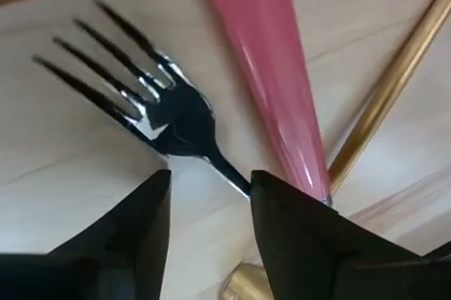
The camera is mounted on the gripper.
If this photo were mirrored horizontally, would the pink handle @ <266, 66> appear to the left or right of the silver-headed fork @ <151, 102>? Left.
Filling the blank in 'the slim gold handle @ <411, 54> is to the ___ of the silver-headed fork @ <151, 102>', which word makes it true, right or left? Right.
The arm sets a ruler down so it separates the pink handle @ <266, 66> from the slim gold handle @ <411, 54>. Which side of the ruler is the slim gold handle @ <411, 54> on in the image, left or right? Right.
